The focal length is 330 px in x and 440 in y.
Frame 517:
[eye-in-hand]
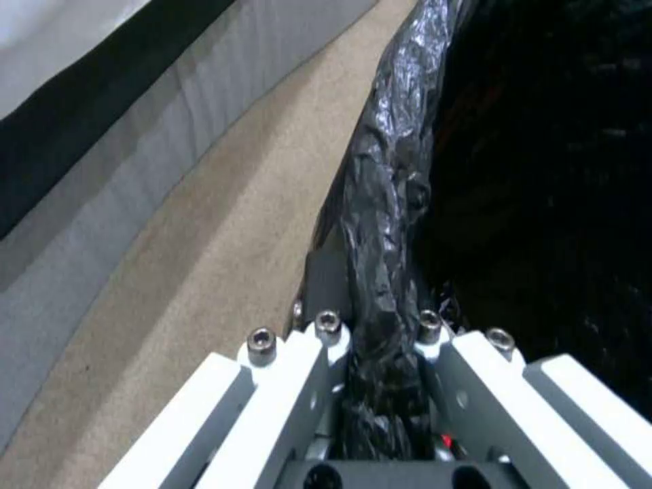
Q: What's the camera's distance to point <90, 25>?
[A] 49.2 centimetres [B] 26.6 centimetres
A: [B]
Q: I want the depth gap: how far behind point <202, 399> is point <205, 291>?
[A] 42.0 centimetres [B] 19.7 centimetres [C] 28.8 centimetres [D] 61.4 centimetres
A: [A]
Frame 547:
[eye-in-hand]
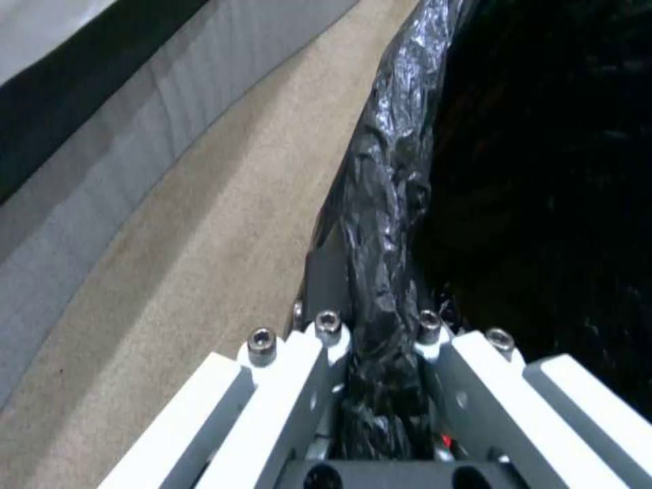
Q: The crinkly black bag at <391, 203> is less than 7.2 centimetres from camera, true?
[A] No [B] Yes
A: [A]
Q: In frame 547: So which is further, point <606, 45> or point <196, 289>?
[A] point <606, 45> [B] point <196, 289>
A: [B]
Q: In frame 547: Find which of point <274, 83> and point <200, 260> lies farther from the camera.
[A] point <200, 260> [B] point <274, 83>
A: [B]
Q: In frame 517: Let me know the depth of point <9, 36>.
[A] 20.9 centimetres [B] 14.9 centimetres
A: [A]
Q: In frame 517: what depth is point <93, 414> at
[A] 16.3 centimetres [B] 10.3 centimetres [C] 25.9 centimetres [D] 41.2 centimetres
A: [D]
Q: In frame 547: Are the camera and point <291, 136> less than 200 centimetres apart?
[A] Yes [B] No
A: [A]
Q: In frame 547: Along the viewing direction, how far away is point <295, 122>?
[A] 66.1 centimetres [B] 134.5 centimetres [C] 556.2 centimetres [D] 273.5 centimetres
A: [A]
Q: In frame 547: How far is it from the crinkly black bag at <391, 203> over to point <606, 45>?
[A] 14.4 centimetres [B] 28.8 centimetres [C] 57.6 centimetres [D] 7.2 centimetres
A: [A]
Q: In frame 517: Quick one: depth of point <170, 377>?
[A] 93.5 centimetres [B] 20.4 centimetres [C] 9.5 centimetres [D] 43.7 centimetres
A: [D]
